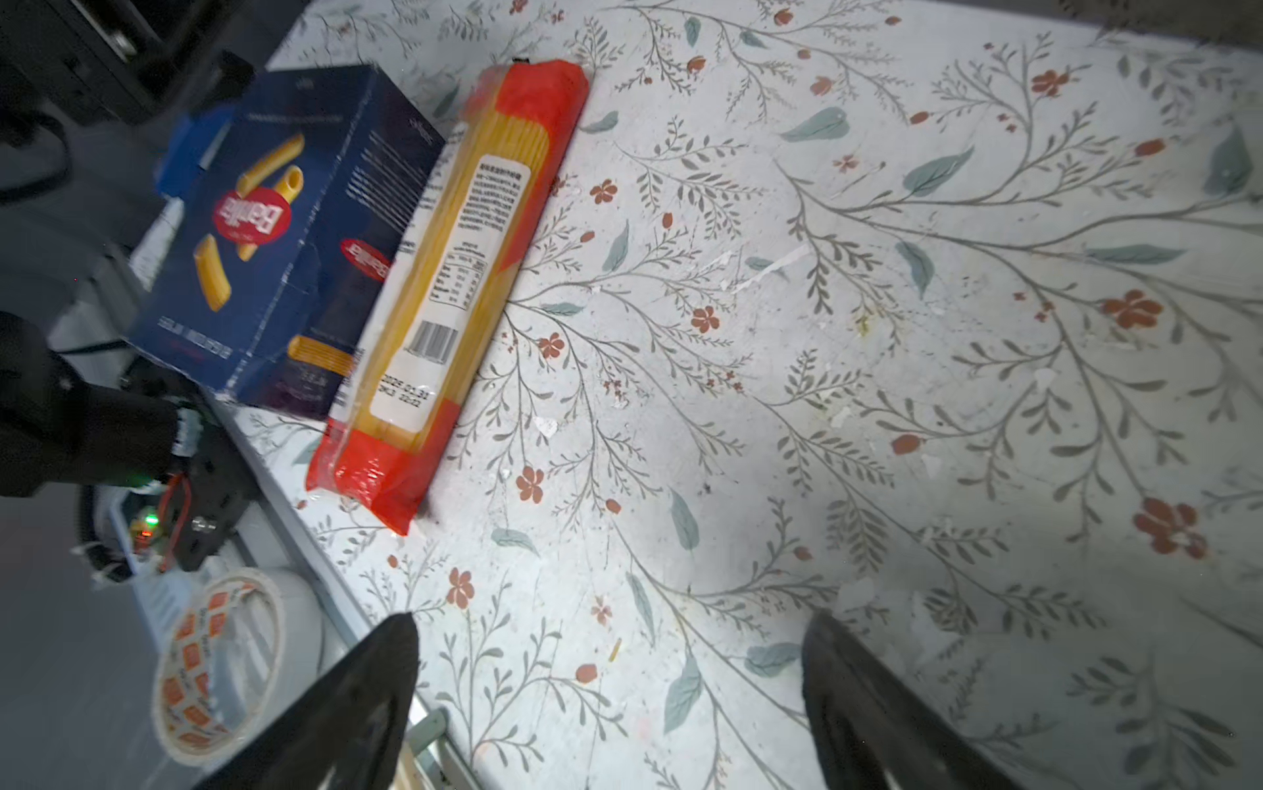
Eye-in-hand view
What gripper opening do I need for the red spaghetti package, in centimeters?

I'd estimate 7.1 cm.

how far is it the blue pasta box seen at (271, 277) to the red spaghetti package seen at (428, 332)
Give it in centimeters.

My estimate is 9.2 cm.

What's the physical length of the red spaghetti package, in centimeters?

around 26.6 cm

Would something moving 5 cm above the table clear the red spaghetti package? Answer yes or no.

Yes

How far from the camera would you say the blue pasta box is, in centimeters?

Somewhere near 24.9 cm.

